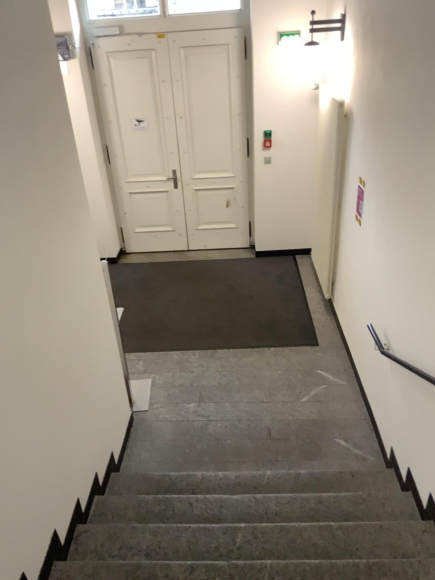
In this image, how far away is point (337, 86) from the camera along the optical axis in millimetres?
4477

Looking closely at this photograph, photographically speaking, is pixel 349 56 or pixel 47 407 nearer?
pixel 47 407

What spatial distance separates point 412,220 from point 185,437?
7.56 ft

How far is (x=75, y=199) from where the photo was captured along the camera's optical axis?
2.68 meters

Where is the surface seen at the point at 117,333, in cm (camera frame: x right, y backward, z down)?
(-75, -366, 38)

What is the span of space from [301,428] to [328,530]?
1.24m

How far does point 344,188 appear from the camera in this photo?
4660 mm

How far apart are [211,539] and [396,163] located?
243 centimetres

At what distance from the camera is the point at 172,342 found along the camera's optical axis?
4.88 m

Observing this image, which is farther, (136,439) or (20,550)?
(136,439)

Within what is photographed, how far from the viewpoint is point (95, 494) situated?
116 inches

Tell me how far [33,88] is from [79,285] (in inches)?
41.2

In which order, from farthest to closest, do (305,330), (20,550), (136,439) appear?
(305,330)
(136,439)
(20,550)

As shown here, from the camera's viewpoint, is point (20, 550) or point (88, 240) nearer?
point (20, 550)

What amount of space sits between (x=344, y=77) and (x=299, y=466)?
3.36 metres

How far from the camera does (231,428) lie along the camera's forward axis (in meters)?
3.82

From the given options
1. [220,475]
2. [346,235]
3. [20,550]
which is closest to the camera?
[20,550]

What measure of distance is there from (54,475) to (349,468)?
1977 millimetres

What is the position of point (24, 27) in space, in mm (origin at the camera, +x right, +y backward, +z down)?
(-861, -2164, -1153)

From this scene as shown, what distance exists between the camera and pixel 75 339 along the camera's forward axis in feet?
8.59

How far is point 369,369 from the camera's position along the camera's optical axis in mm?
3652

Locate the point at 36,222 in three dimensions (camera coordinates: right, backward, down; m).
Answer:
(-0.81, -2.15, -0.28)

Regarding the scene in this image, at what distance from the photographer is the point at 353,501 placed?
2.86 m
